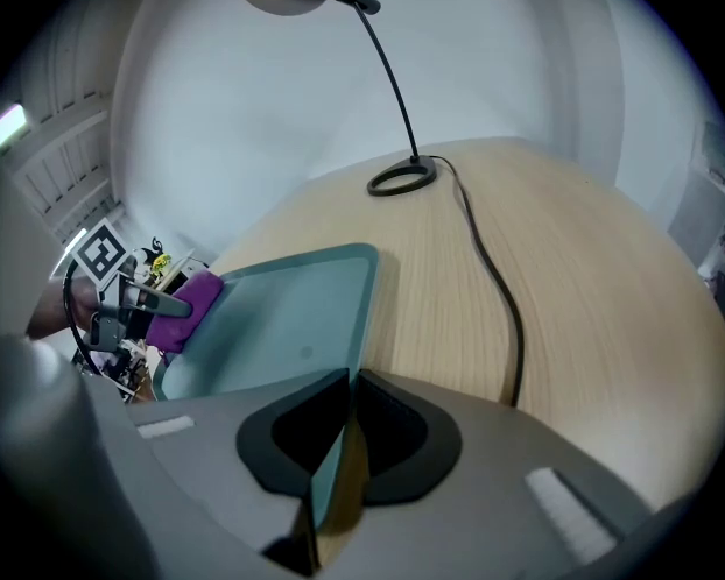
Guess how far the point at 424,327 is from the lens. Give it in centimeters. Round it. 11 cm
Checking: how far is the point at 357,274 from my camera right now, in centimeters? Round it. 16 cm
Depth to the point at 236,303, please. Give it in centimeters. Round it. 21 cm
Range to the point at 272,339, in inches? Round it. 6 in
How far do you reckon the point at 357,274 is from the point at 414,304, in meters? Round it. 0.06 m
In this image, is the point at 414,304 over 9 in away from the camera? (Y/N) N
